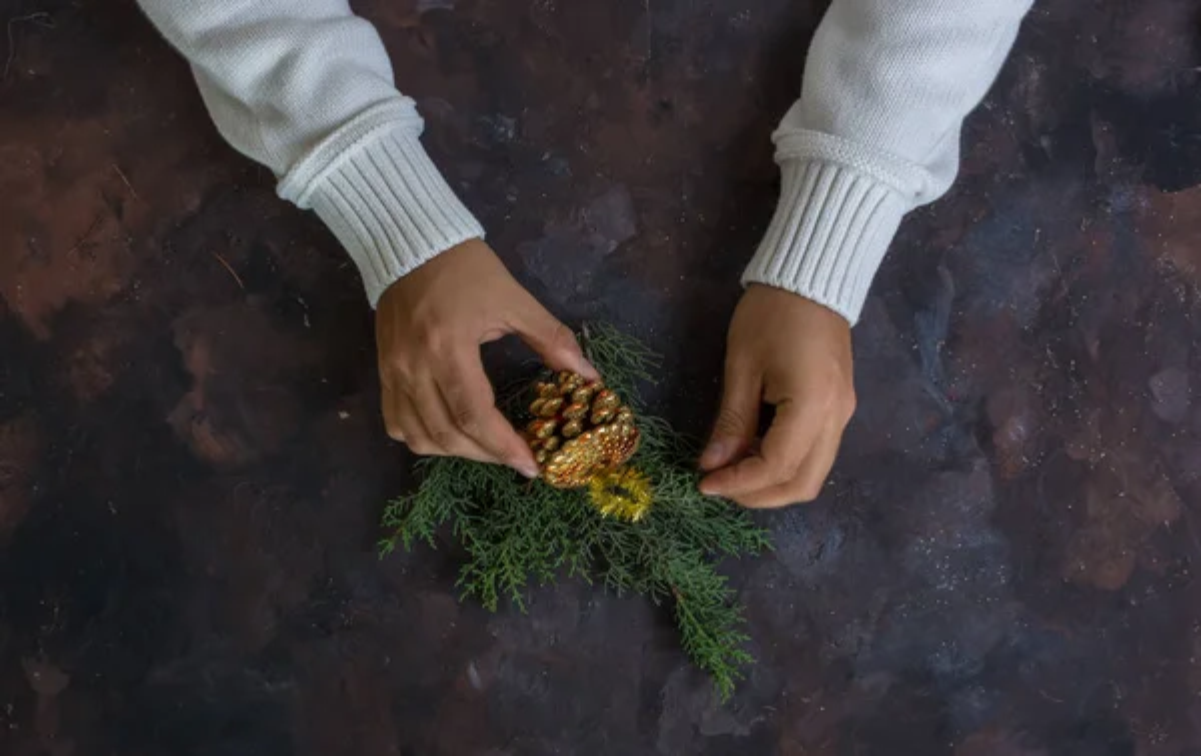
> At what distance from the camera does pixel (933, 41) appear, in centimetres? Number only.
98.7
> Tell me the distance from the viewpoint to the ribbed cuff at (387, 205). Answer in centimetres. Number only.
99.9
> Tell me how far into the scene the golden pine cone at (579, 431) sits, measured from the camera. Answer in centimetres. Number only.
98.5
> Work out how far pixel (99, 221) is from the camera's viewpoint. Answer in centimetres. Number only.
109.0
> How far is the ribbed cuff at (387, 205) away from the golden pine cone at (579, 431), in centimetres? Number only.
17.6
